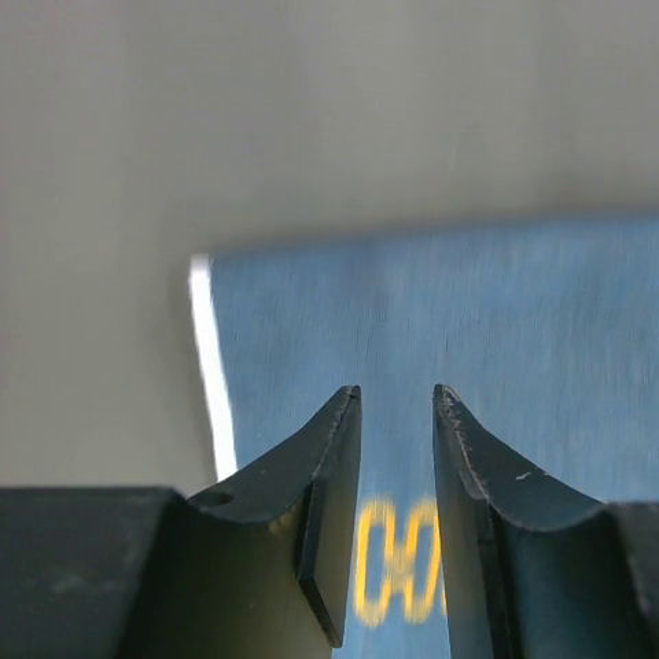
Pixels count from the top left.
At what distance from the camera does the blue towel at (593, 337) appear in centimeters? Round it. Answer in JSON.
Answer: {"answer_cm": 25}
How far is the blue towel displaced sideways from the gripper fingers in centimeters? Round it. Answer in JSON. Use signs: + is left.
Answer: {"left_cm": -9}
